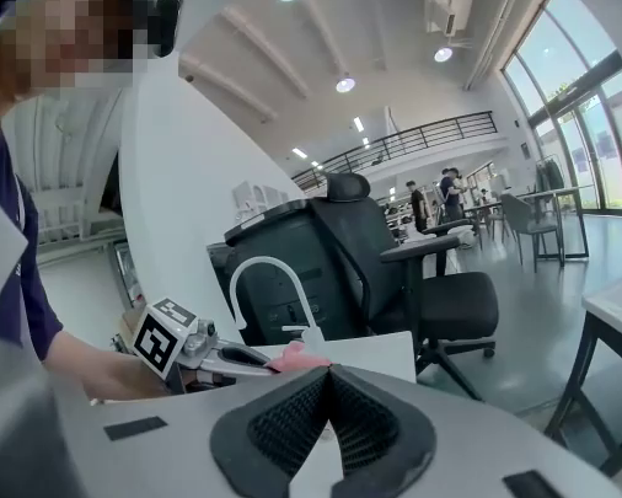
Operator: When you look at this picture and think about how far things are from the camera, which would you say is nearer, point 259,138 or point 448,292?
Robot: Point 448,292
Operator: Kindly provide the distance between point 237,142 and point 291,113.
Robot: 4.07 meters
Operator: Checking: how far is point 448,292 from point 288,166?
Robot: 6.31 meters
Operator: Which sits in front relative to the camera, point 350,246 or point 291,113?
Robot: Point 350,246
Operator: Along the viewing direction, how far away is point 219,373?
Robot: 0.19 meters
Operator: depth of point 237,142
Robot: 2.59 meters
